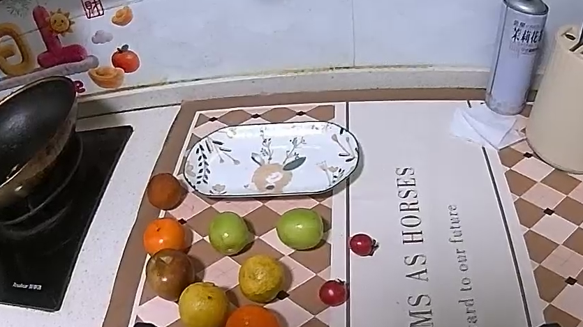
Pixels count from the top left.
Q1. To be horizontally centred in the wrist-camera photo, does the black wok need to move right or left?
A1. Right

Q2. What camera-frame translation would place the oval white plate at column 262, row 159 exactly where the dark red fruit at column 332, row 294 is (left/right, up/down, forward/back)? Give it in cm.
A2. 11.9 cm right, 18.3 cm down and 17.1 cm back

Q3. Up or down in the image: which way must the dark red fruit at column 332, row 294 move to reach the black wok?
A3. Up

